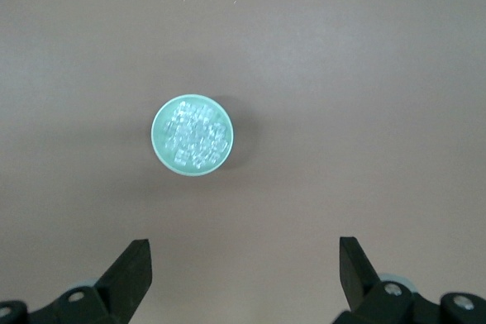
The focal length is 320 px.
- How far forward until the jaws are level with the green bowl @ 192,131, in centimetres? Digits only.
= 39.4
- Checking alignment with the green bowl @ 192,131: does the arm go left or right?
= left
